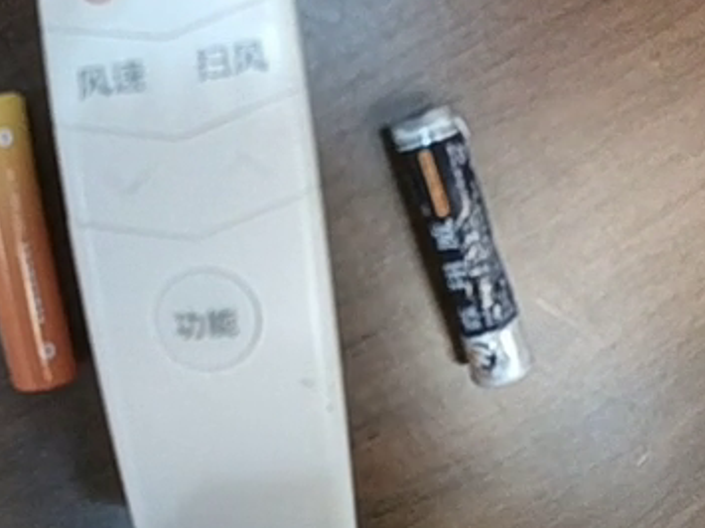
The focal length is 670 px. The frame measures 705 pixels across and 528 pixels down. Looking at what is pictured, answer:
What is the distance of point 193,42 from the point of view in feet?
0.218

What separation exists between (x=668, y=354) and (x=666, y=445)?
19 mm

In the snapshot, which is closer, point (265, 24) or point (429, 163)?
point (265, 24)

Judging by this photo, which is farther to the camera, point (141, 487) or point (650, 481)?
point (650, 481)

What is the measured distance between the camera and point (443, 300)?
0.339 ft

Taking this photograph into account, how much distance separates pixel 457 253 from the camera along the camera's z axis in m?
0.093

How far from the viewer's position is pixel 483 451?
0.110m

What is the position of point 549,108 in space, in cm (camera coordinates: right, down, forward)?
(3.1, -2.4, 9.9)

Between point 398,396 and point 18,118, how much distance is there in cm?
7.1

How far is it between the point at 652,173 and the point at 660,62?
18 millimetres

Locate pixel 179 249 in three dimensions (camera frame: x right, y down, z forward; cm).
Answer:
(-1.9, -0.2, 7.1)

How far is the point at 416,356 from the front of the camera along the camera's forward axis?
10.5cm

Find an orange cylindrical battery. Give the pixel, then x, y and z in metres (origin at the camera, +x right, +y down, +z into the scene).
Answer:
(16, 241), at (-0.047, -0.003, 0.085)

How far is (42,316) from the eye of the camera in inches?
3.46

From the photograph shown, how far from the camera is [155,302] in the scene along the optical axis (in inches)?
2.84

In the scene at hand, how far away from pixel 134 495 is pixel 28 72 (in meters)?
0.062

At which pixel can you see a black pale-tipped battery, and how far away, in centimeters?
(457,245), 9.2 centimeters

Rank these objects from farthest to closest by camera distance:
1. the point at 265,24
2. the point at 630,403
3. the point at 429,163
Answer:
the point at 630,403, the point at 429,163, the point at 265,24

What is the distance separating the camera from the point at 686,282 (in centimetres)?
10.9
